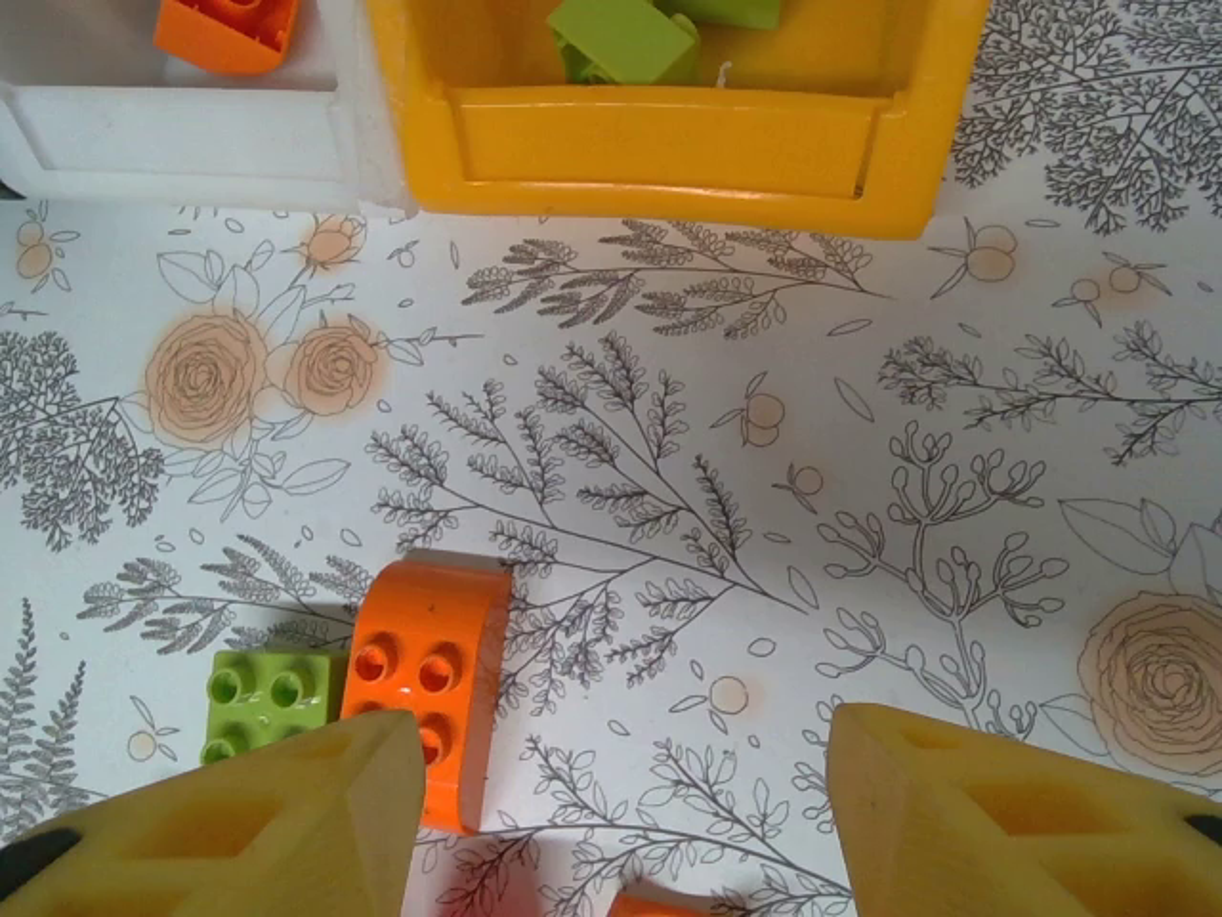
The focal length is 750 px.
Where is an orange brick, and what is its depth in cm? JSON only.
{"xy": [430, 621], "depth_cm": 17.4}
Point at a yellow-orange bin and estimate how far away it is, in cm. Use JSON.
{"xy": [825, 134], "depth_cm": 15.3}
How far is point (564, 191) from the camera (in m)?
0.17
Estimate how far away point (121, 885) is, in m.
0.06
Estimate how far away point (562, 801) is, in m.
0.18
